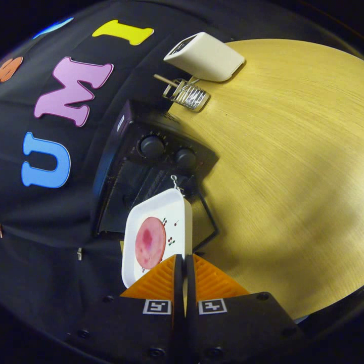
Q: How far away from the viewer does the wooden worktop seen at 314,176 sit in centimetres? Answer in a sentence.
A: The wooden worktop seen at 314,176 sits about 17.0 cm away.
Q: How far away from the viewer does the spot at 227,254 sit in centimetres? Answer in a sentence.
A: The spot at 227,254 sits about 25.4 cm away.
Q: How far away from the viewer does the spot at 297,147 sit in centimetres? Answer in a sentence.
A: The spot at 297,147 sits about 19.8 cm away.
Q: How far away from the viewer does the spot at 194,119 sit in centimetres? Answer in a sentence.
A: The spot at 194,119 sits about 44.6 cm away.
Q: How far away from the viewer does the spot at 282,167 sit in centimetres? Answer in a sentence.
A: The spot at 282,167 sits about 21.5 cm away.
